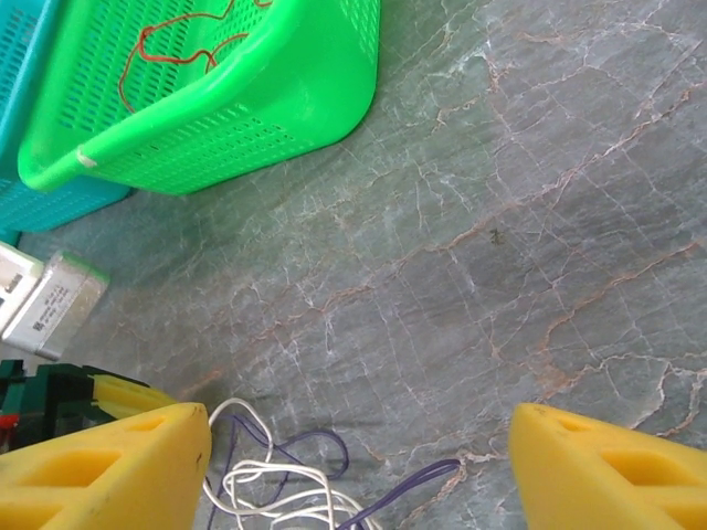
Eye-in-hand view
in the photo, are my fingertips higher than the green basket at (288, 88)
no
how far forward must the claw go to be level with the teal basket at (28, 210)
roughly 11.9 inches
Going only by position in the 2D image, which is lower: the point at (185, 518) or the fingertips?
the point at (185, 518)
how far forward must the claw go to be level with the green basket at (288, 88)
roughly 5.6 inches
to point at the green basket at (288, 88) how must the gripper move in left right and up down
left: 1.3 inches, up: 2.3 inches
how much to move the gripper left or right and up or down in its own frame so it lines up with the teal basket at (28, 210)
left: 11.8 inches, down: 2.2 inches
